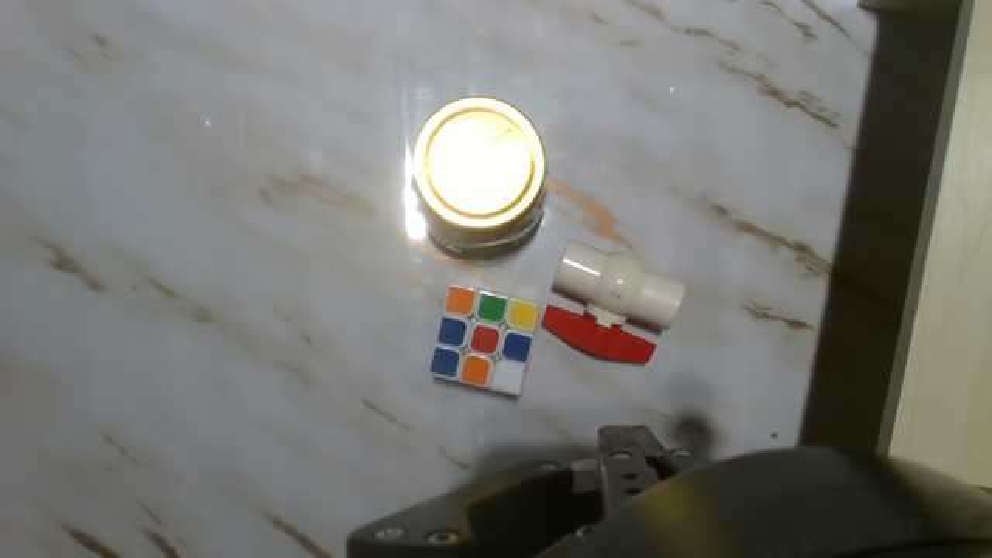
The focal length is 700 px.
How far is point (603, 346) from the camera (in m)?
0.44
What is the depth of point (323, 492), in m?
0.45
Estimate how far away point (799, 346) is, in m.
0.46
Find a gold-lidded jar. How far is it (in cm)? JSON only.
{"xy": [481, 163], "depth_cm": 37.0}
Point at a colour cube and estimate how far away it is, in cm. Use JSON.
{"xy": [481, 358], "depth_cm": 39.9}
